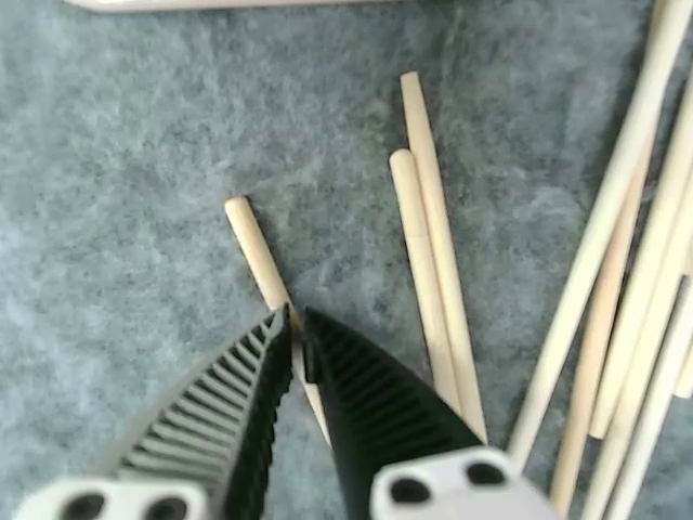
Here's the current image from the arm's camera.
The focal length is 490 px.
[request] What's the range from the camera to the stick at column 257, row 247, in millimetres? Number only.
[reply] 120
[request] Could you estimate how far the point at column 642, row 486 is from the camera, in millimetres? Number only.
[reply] 138
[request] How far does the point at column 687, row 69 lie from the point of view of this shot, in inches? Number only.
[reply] 4.7
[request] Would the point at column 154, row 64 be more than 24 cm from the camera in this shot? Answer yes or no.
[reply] no
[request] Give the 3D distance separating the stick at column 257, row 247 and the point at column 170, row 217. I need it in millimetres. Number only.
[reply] 22
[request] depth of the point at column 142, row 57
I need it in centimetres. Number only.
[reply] 11.4
